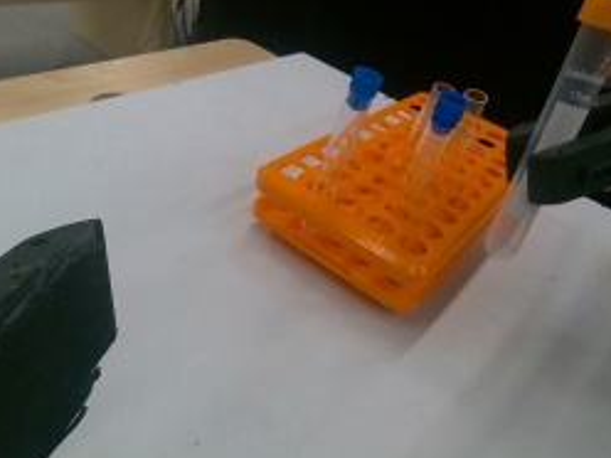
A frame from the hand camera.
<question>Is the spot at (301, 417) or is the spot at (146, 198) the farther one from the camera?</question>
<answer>the spot at (146, 198)</answer>
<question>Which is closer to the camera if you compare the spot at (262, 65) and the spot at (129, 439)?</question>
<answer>the spot at (129, 439)</answer>
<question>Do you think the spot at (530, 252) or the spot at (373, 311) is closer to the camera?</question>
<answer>the spot at (373, 311)</answer>
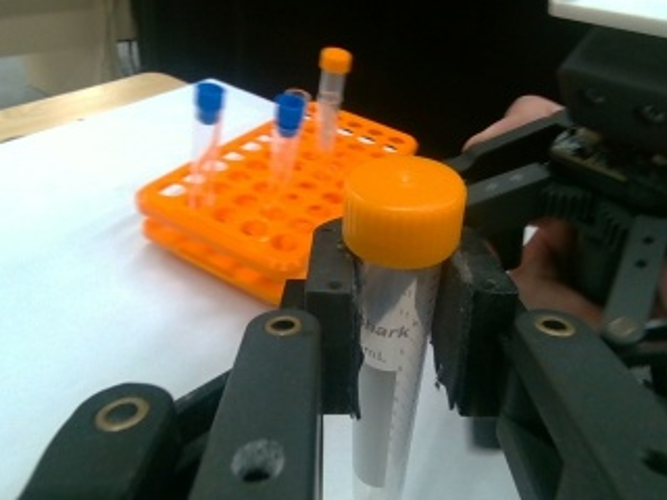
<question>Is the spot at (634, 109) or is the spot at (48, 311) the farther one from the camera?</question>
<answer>the spot at (48, 311)</answer>
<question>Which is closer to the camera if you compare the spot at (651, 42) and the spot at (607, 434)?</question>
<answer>the spot at (607, 434)</answer>
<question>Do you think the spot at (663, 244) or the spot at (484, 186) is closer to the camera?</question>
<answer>the spot at (663, 244)</answer>
